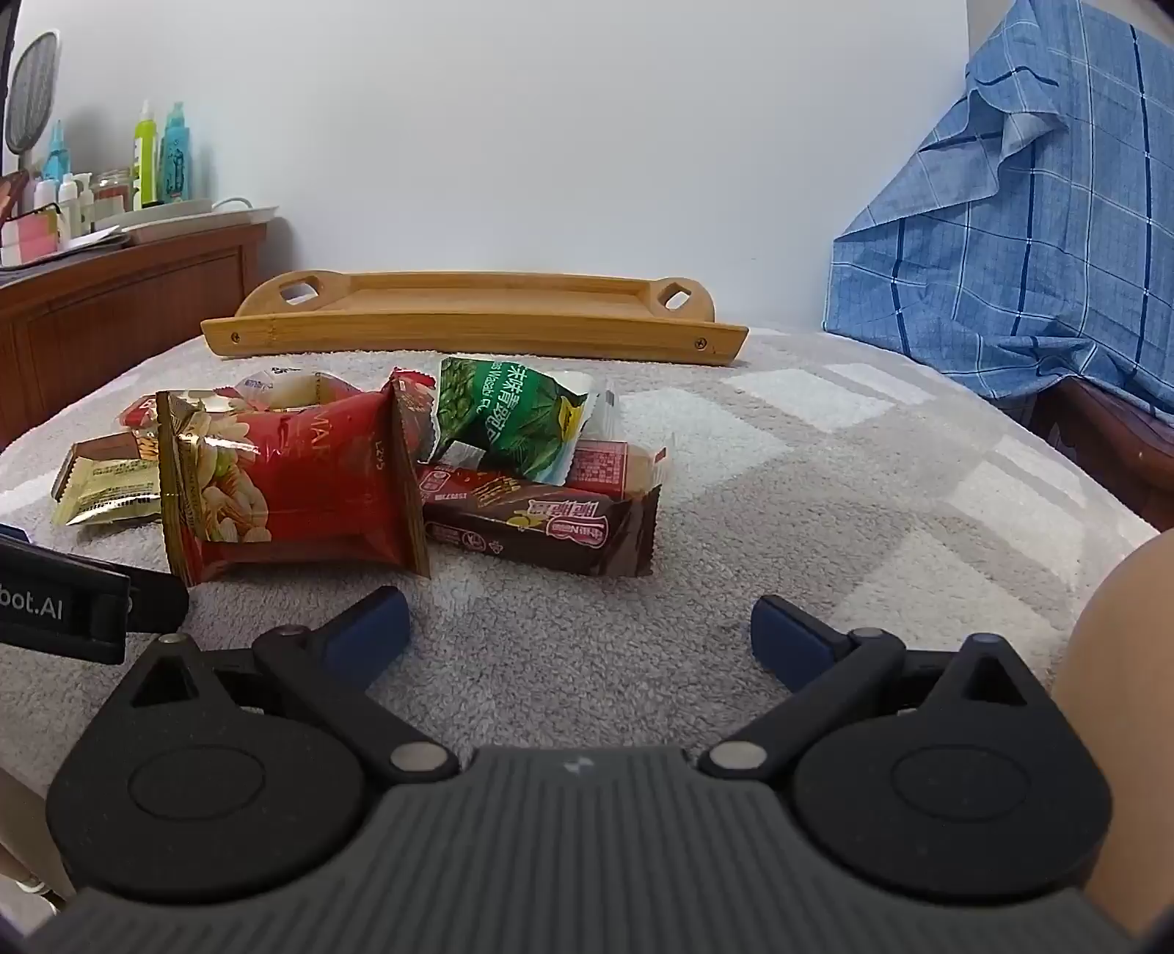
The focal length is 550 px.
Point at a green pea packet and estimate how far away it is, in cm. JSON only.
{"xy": [523, 415], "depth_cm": 18.9}
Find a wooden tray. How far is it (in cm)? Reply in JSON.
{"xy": [499, 312], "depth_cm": 32.5}
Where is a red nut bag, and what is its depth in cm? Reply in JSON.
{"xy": [320, 481], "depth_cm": 13.6}
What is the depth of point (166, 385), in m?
0.30
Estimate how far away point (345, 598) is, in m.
0.15
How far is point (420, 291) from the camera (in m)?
0.53
